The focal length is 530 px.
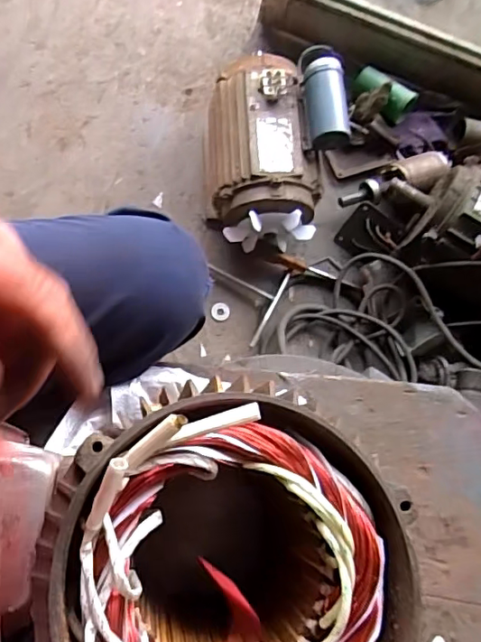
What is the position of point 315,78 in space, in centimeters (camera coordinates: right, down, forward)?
(10.5, -34.5, 74.8)

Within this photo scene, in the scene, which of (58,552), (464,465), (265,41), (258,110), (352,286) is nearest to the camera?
(58,552)

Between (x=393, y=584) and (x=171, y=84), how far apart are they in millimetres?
913

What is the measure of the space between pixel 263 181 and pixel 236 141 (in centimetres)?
8.0

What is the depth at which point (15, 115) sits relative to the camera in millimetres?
899

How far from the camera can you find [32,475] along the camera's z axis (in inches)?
11.61

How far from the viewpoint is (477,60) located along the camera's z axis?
910mm

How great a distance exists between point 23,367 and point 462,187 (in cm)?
70.6

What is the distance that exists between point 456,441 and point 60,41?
0.94m

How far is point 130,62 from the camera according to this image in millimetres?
957

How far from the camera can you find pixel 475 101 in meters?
0.96

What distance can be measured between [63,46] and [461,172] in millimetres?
738

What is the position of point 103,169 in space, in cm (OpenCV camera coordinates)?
(-24.2, -26.8, 90.7)

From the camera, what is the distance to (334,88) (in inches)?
29.42

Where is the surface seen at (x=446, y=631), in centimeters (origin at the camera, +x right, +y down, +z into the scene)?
(16.1, 24.5, 45.7)

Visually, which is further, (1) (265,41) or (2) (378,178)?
(1) (265,41)

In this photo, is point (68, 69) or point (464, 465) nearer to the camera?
point (464, 465)

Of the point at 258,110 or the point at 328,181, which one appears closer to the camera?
the point at 258,110

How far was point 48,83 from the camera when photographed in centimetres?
92.7

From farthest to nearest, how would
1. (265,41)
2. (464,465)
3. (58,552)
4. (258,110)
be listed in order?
(265,41) > (258,110) > (464,465) > (58,552)

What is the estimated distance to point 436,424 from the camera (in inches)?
19.63

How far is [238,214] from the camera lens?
2.545 ft

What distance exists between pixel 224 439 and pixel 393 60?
2.993ft
